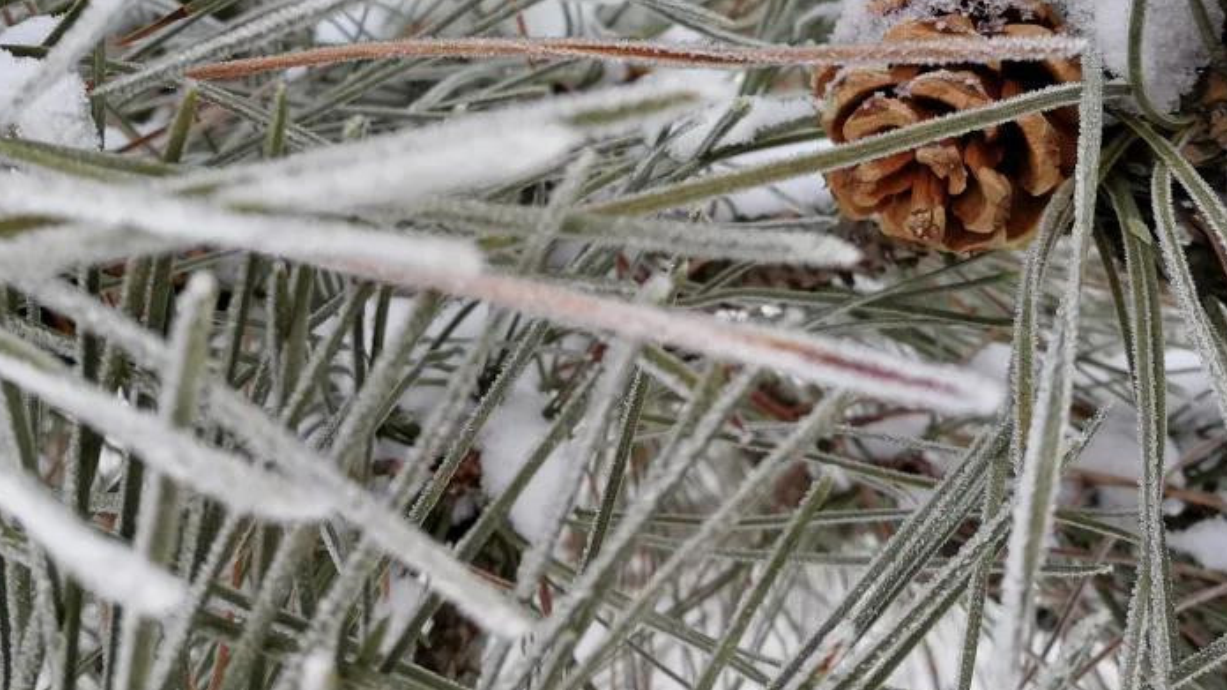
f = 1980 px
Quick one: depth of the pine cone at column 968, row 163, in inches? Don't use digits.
Twelve inches.
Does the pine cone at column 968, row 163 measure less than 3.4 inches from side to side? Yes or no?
Yes.
